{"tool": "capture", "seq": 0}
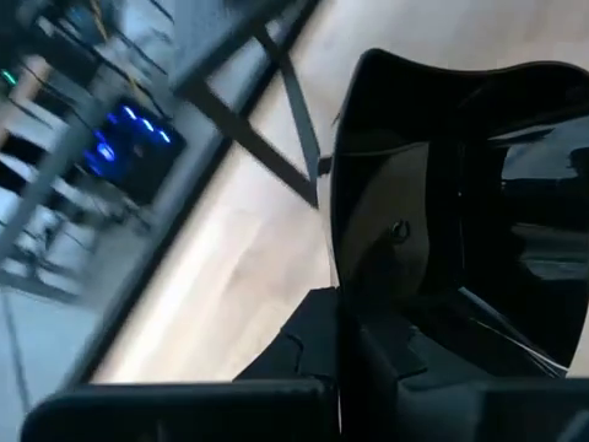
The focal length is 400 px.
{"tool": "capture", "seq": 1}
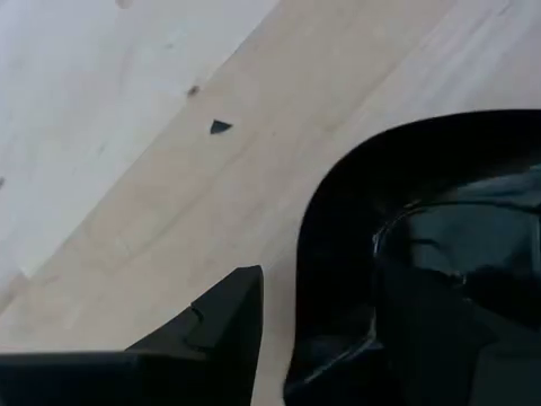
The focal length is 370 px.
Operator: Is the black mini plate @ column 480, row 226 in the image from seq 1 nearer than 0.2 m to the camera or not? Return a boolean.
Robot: true
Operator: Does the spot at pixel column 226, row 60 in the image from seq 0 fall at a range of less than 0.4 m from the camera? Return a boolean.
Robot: true
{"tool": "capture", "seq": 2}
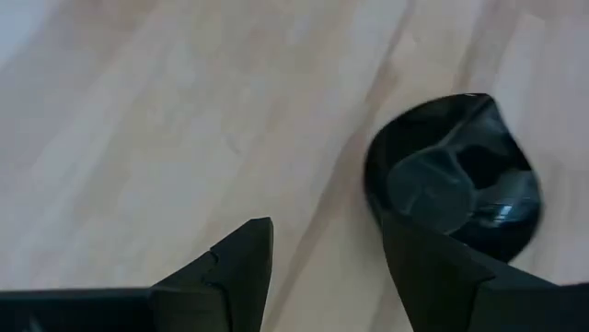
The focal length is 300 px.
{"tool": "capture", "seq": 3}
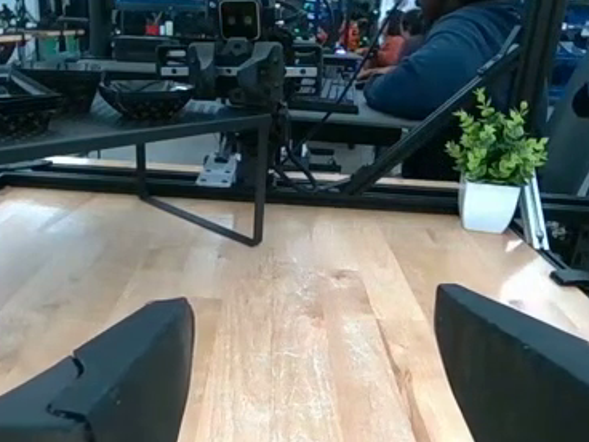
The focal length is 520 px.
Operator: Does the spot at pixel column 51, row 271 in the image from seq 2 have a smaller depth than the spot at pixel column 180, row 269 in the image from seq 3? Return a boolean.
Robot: true
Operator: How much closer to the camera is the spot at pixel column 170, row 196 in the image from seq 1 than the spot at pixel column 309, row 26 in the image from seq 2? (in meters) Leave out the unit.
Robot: 0.06
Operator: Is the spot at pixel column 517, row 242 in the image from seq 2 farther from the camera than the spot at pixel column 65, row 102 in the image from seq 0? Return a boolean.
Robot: false
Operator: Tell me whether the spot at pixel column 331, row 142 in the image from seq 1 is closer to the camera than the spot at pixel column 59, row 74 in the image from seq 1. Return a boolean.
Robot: true
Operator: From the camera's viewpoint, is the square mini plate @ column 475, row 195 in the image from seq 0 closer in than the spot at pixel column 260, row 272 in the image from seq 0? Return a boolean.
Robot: true
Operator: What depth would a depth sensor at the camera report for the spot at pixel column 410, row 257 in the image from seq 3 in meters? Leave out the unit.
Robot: 0.62
